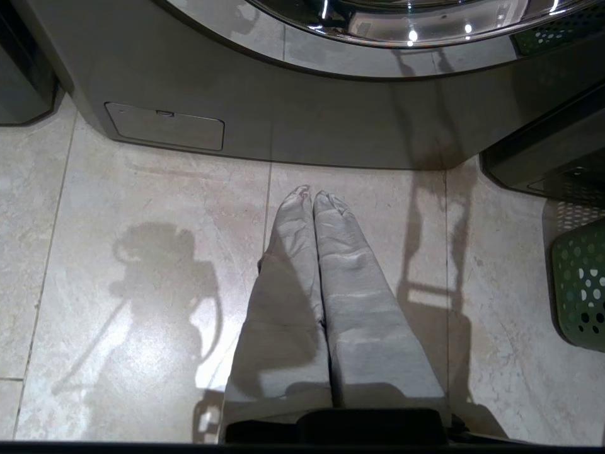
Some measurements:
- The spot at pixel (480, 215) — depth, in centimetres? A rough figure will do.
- 80 centimetres
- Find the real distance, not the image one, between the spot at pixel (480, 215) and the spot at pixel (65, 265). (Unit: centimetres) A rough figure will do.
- 73 centimetres
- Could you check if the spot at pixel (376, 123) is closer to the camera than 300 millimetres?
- nope
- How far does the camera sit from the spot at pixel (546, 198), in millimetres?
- 836 millimetres
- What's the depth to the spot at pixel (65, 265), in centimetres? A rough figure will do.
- 62 centimetres
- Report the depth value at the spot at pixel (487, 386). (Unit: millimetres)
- 727 millimetres
